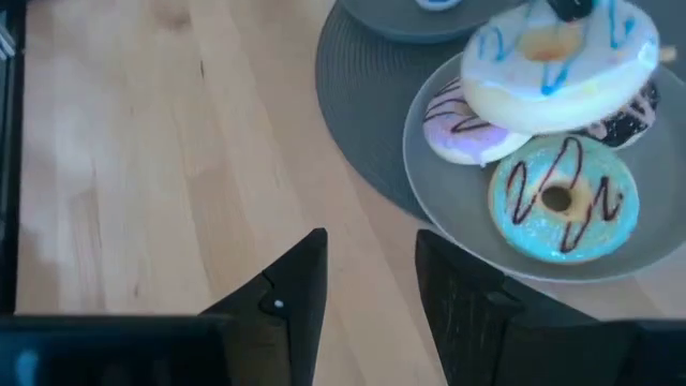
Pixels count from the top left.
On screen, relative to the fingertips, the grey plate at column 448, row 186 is higher.
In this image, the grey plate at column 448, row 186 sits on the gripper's right.
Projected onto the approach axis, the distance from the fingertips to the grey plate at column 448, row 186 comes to 6 in.
